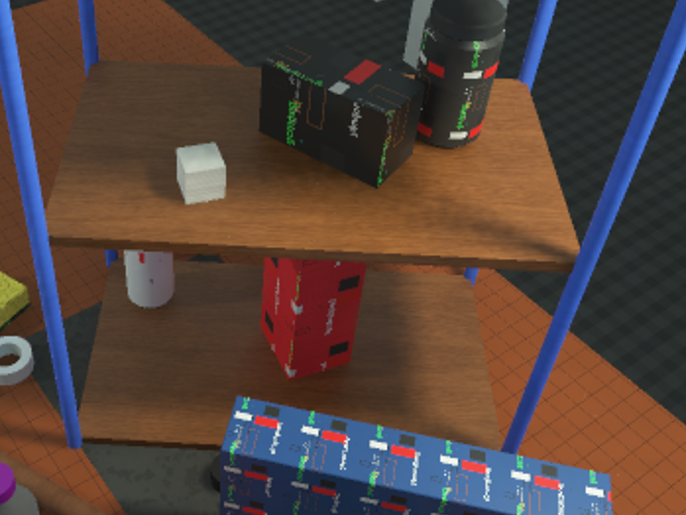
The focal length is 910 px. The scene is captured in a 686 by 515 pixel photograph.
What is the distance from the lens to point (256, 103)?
33.27 inches

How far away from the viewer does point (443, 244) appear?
2.406ft

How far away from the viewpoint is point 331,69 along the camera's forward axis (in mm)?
761

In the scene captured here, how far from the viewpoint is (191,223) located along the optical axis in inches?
28.39
